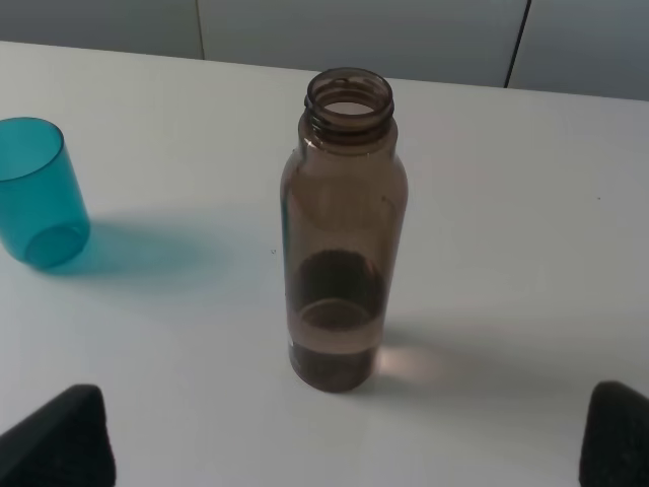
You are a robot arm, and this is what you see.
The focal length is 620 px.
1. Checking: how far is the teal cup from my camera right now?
Approx. 420 millimeters.
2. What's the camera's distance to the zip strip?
Can't see any zip strip.
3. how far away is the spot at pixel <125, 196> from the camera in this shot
Approx. 514 millimeters.
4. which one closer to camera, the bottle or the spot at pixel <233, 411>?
The bottle.
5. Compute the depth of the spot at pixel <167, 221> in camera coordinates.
Approx. 499 millimeters.
